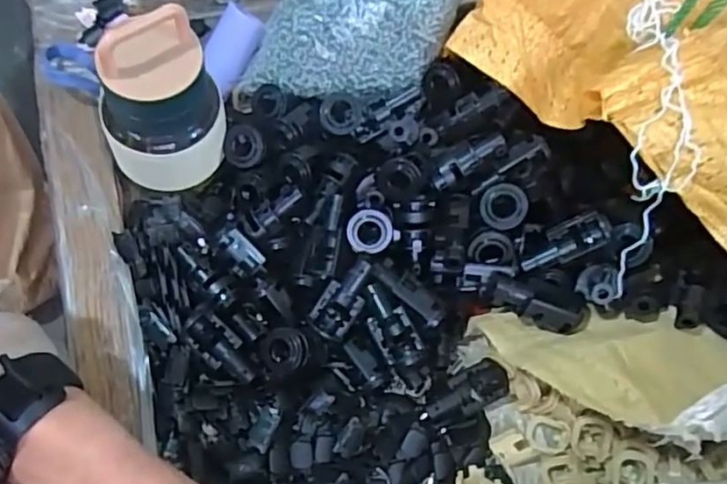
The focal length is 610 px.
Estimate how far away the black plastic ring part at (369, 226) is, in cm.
37.4
